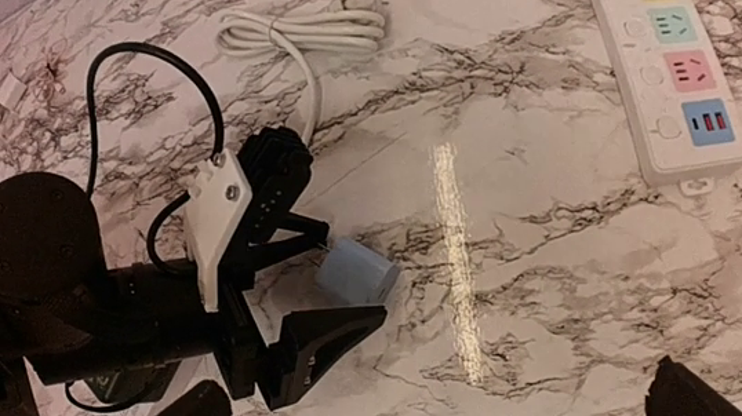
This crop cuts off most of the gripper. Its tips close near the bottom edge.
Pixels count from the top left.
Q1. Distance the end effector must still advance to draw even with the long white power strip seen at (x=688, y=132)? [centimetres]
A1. 20.6 centimetres

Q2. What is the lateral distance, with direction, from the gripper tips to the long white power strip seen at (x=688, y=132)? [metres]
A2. 0.175 metres to the right

